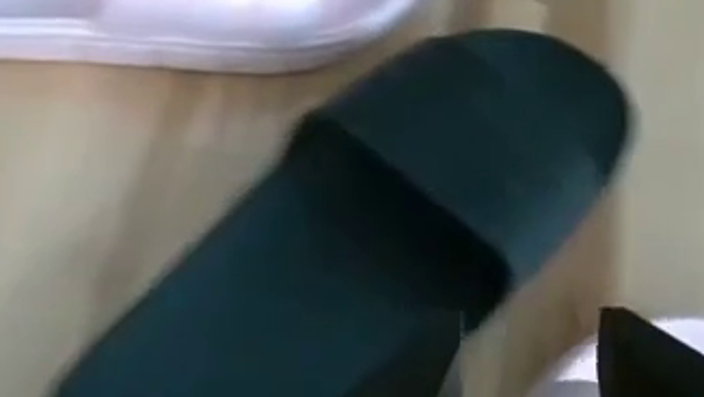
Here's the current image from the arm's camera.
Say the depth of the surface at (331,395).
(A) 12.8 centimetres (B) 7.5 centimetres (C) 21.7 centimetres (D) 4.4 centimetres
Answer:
(C)
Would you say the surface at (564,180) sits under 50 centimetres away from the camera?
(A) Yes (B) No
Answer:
(A)
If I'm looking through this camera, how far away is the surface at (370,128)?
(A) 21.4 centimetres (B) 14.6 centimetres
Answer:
(A)
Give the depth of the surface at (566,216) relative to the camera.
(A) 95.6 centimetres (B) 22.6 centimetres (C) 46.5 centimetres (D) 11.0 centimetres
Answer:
(B)
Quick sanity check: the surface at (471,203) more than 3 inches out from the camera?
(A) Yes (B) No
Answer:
(A)
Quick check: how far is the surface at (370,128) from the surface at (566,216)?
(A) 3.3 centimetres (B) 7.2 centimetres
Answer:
(B)
